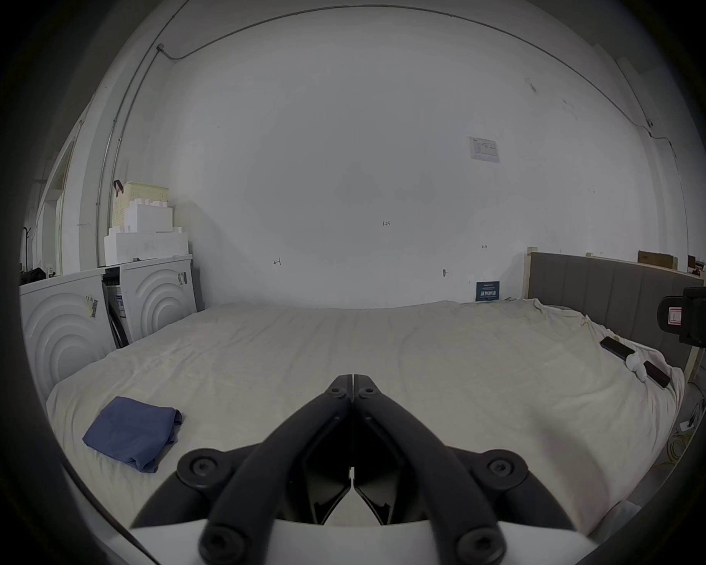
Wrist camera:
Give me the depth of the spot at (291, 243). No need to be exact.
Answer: Depth: 122 cm.
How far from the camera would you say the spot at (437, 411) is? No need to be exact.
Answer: The depth is 38 cm.
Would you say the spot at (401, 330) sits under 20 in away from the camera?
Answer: no
